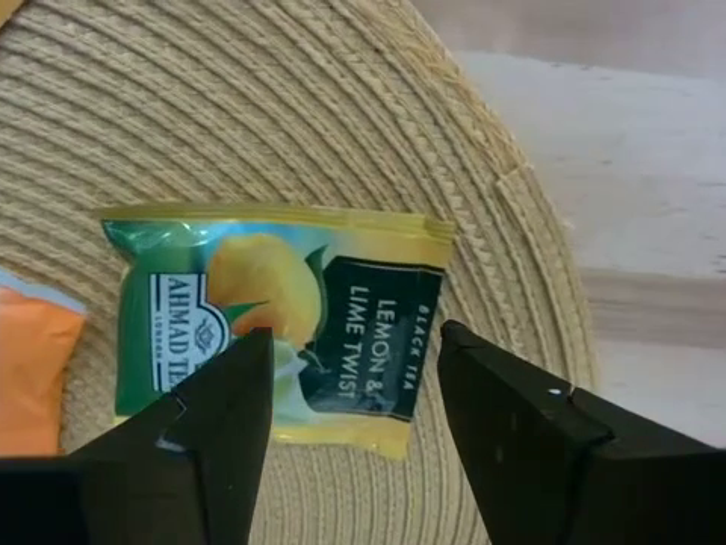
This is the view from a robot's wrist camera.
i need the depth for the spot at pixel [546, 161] ~11.3 centimeters
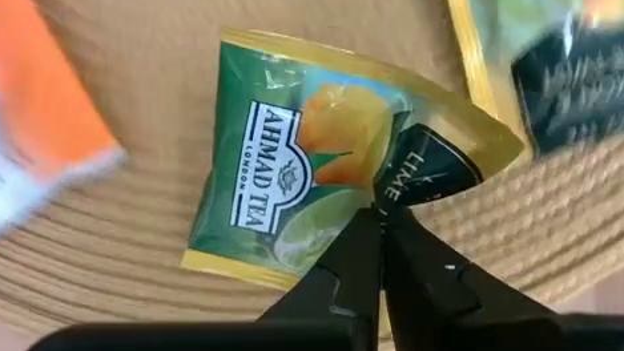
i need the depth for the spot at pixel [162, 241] ~12.2 centimeters
